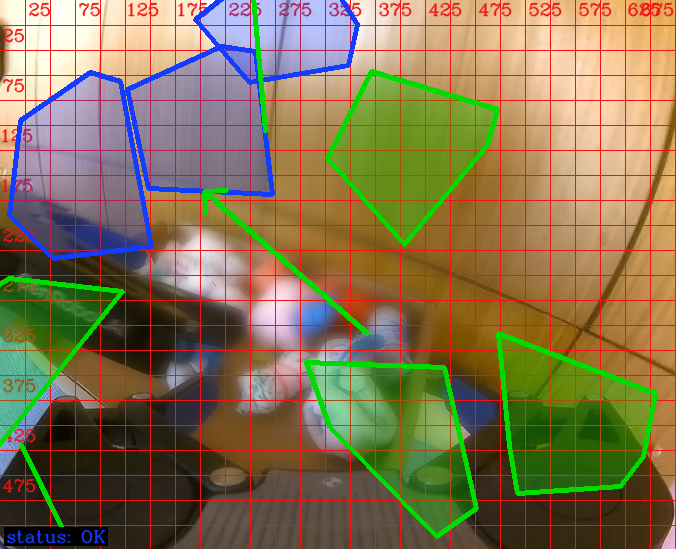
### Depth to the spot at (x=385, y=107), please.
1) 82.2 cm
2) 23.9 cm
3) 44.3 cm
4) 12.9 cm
2) 23.9 cm

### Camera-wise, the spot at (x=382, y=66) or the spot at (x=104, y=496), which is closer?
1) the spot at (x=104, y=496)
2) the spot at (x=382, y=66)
1) the spot at (x=104, y=496)

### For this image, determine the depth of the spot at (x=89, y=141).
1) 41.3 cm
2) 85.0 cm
1) 41.3 cm

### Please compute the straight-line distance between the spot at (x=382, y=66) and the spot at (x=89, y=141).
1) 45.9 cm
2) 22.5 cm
1) 45.9 cm

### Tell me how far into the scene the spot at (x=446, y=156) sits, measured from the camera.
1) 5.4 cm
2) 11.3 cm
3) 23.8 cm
3) 23.8 cm

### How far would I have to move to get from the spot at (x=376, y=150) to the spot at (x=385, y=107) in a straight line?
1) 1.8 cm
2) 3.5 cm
2) 3.5 cm

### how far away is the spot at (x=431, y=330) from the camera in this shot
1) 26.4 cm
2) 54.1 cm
1) 26.4 cm

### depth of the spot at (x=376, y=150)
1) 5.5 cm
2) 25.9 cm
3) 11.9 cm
2) 25.9 cm

